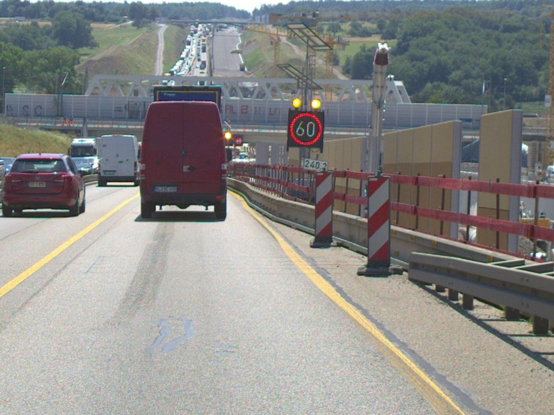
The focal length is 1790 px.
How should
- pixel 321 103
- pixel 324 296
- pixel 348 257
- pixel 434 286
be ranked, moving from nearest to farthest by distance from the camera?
pixel 324 296, pixel 434 286, pixel 348 257, pixel 321 103

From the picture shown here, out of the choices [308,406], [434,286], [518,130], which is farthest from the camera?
[518,130]

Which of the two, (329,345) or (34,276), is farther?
(34,276)

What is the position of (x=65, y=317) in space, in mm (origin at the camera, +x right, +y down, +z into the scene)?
(-1904, 979, 16046)

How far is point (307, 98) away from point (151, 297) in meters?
49.4

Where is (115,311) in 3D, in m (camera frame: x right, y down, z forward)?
(-1.51, 0.97, 16.71)

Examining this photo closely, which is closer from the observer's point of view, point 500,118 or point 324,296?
point 324,296

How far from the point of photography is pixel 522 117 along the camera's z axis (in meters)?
45.0

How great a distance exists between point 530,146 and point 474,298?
86.3 ft

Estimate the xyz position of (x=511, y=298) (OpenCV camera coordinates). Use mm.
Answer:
(1949, 754, 14978)

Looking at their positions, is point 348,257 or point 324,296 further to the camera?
point 348,257

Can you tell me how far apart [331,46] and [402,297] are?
50452mm

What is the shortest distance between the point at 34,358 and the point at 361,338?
9.89ft

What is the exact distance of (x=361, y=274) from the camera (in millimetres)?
21825

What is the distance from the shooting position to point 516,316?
1660 cm

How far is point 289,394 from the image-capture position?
11.2m

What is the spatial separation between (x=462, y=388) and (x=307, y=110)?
55.9 metres

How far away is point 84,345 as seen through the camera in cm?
1380

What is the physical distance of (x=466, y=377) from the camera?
39.9 feet

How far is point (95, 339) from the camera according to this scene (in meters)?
14.2

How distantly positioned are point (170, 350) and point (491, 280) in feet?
13.3

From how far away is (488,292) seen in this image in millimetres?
16109

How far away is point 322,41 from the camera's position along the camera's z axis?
68.1 m
